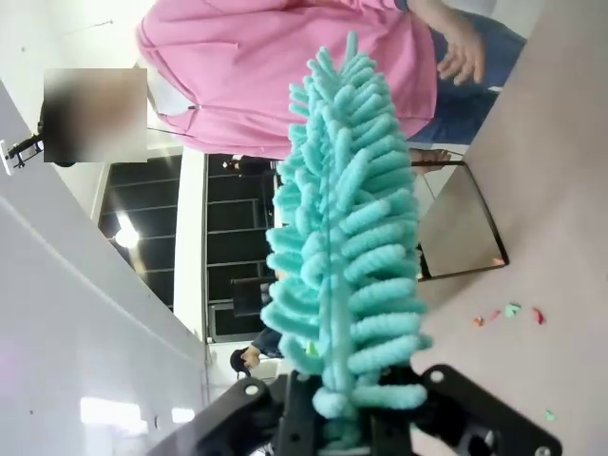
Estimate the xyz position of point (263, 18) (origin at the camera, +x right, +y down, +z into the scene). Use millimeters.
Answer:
(-56, -371, 504)

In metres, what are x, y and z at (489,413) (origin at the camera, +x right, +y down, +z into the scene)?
(0.053, 0.049, 0.076)

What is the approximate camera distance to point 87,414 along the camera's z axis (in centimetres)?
199.8

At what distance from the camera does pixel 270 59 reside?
0.54 m

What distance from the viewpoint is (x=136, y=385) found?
2937 mm

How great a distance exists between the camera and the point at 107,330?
2.59 m

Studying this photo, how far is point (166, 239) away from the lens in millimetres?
5958

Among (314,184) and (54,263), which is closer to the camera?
(314,184)

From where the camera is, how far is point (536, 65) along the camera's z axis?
332 mm

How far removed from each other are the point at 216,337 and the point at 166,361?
2366mm

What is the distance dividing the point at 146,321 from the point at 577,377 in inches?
149.35

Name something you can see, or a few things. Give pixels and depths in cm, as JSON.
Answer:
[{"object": "turquoise chenille duster", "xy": [346, 275], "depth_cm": 11.2}]

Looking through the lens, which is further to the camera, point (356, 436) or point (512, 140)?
point (512, 140)

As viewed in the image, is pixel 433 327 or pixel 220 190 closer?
pixel 433 327

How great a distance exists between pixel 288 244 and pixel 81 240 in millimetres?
2769

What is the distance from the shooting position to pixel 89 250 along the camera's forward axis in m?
2.45

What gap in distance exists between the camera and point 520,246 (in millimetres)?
430

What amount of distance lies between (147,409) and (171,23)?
3608mm
